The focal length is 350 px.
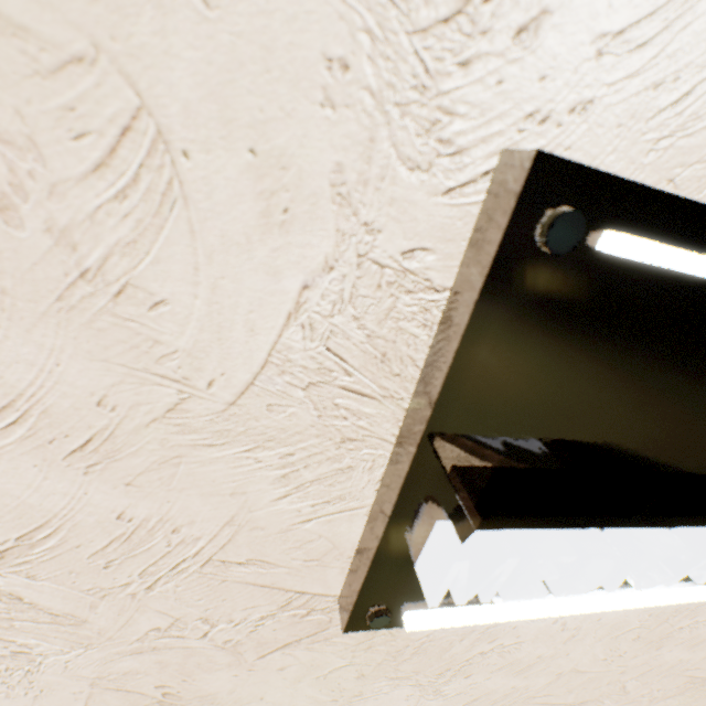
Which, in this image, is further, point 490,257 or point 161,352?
point 161,352

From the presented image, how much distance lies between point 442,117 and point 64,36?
0.29m

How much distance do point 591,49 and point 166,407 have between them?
54cm

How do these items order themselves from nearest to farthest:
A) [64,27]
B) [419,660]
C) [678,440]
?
[64,27]
[678,440]
[419,660]

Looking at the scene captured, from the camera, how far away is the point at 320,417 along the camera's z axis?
1.46ft

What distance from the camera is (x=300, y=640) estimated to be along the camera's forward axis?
701mm

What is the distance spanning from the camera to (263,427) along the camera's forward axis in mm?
436

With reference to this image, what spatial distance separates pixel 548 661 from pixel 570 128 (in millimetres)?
1347

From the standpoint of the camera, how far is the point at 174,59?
26 cm

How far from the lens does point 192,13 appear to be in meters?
0.25

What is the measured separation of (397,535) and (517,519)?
0.58 feet

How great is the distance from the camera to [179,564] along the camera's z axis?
1.73 feet

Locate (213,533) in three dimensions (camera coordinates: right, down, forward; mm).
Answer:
(-201, 260, 509)

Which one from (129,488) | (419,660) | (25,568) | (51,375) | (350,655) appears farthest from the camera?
(419,660)

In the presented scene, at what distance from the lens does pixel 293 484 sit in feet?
1.62

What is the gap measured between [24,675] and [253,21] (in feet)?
3.19

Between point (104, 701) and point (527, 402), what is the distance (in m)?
0.95

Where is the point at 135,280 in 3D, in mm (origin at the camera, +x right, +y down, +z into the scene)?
(-203, -67, 329)

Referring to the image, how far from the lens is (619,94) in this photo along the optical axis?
329 mm

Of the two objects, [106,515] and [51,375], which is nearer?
[51,375]

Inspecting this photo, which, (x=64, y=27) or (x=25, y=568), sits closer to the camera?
(x=64, y=27)

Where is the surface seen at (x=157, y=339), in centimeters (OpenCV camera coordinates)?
(-20, -1, 36)

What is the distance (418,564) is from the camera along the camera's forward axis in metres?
0.54
